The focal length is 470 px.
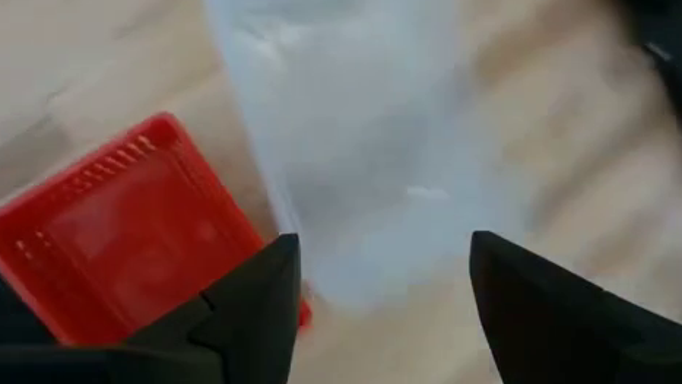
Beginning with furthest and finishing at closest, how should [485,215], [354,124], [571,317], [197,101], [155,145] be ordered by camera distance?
[485,215] > [354,124] > [197,101] > [155,145] > [571,317]

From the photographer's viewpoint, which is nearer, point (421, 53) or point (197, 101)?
point (197, 101)

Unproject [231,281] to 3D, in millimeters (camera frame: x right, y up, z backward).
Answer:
(-19, -15, -81)

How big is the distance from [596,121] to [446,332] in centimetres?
24.2

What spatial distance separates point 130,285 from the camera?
0.316 metres

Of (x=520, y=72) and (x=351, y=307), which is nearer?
(x=351, y=307)

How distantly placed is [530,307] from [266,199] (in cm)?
28.3

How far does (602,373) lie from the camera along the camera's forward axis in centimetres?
6.2

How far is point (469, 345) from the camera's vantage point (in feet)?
1.351

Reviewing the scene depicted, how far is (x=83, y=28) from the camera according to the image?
0.304m

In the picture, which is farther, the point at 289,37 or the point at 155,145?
the point at 289,37

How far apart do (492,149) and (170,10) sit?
0.278 m

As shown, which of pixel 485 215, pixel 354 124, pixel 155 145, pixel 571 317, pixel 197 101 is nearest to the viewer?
pixel 571 317

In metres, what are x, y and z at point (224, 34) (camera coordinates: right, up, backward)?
(-0.083, 0.112, -0.332)

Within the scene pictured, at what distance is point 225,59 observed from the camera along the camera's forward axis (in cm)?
33.3

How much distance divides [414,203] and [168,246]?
18.9cm

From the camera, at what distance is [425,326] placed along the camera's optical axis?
397mm

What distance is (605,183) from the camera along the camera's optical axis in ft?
1.475

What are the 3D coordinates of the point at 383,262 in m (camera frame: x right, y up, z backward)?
(0.034, -0.056, -0.381)

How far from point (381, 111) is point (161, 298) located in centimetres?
21.1

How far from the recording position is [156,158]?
313 mm

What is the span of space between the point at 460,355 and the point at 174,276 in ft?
0.809

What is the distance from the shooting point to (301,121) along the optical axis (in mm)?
353
